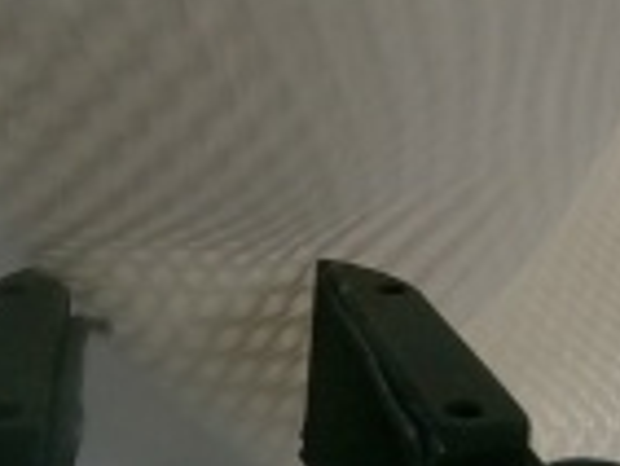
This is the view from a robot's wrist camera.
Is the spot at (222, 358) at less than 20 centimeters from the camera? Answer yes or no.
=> yes
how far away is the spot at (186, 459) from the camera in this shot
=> 14.8 centimeters
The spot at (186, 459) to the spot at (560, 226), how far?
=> 8.1 centimeters
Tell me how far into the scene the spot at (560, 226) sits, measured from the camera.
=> 18.4 centimeters
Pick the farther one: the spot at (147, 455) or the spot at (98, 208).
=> the spot at (147, 455)
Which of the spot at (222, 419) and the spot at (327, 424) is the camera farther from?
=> the spot at (222, 419)
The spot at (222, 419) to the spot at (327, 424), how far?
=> 3.0 centimeters
